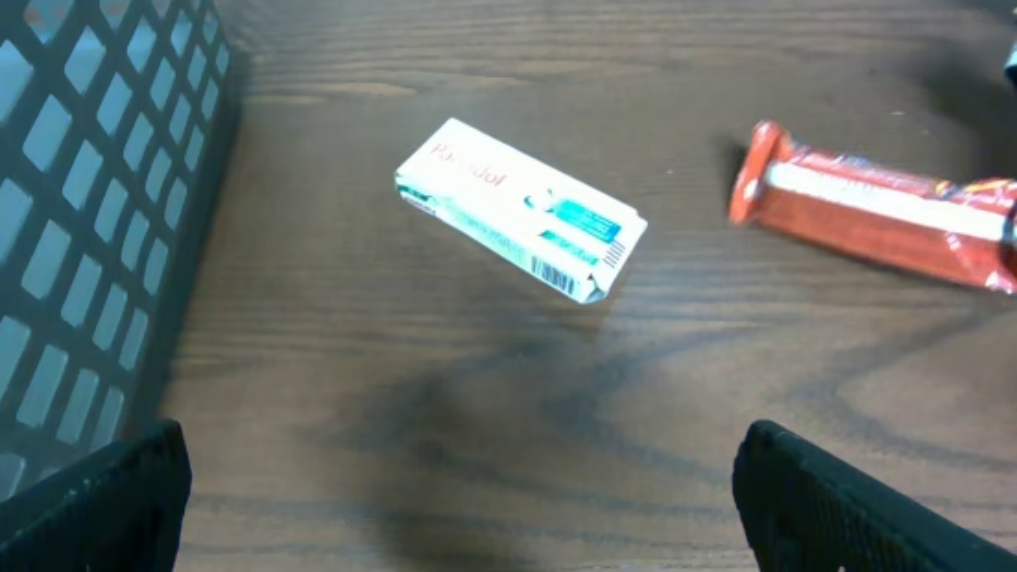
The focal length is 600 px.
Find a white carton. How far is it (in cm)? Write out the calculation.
Pixel: (560, 229)
Endpoints: (492, 247), (541, 165)
Apparent size = sqrt((541 - 492)^2 + (247 - 165)^2) = 96 px
True size ≈ 5.1 cm
Distance = focal length * true size / apparent size = 600 * 5.1 / 96 = 31.9 cm
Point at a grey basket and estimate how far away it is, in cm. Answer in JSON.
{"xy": [47, 56], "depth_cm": 20.0}
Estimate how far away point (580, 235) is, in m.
0.298
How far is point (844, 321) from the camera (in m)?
0.291
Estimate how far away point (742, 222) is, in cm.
32.5
